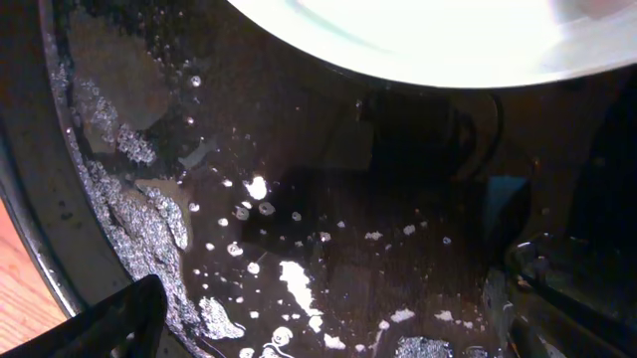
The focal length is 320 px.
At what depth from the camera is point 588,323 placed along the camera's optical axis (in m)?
0.061

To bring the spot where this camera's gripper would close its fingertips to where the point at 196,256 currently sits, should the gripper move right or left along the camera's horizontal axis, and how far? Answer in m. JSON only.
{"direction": "left", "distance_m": 0.043}

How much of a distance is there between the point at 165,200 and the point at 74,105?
49mm

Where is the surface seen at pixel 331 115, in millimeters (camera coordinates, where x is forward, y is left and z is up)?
(97, -5, 19)

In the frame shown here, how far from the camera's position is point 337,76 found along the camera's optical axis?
0.094m

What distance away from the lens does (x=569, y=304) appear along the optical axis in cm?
6.7

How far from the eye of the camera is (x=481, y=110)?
0.088 metres

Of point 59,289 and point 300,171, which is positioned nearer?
point 300,171

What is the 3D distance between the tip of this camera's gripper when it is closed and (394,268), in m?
0.027

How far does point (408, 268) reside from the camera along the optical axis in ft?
0.333

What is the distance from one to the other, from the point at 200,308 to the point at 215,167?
5.6cm

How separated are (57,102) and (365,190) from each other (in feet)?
0.389

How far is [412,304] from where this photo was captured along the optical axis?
0.104 m

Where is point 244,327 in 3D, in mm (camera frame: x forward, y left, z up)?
(120, 27, -56)

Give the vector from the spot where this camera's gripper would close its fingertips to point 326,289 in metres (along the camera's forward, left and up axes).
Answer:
(0.014, -0.004, -0.003)

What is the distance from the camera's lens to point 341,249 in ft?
0.344

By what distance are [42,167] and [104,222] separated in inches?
1.34

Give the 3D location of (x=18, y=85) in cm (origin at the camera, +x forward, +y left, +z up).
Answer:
(12.1, 11.2, 3.5)

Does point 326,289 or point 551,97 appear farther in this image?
point 326,289

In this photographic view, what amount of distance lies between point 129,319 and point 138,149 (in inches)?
2.36

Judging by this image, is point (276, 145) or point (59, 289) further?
point (59, 289)

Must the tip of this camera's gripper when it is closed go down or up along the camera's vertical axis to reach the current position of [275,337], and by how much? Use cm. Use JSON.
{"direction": "down", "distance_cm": 2.4}

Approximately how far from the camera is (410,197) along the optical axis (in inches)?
3.81

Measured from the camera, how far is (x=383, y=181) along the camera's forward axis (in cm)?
9.8

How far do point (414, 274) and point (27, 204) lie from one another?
15.6 cm
